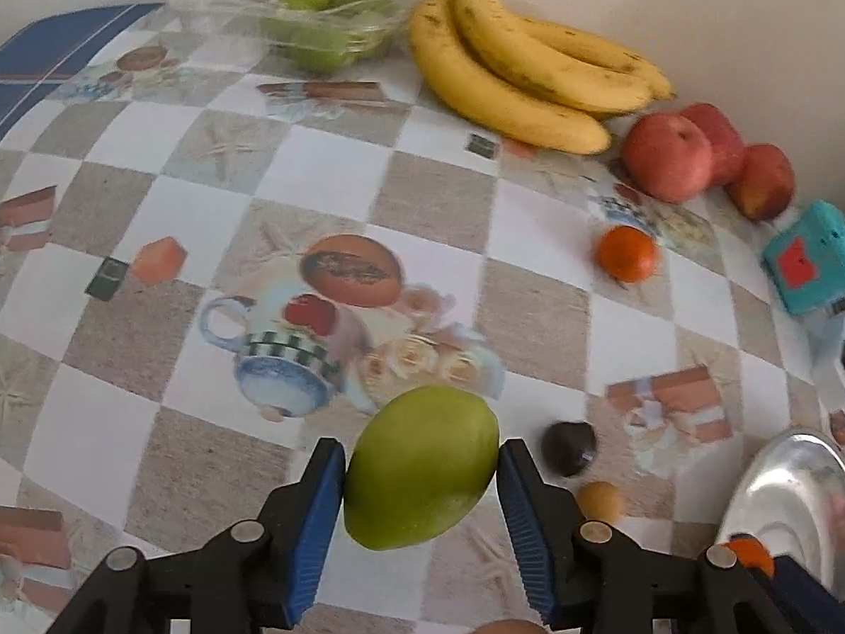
On a mirror-reversed display of this view, which side of the dark fruit @ <567, 441> would the green fruit @ <426, 460> show up on, left or right? right
Flicking between left and right images of a stereo camera here, which would appear to jump more: the green fruit @ <426, 460> or the dark fruit @ <567, 441>? the green fruit
Which piece, right or left, would the green fruit @ <426, 460> land in if the picture were sliced top to bottom at a point between the green fruit @ <426, 460> and the dark fruit @ <567, 441>? left
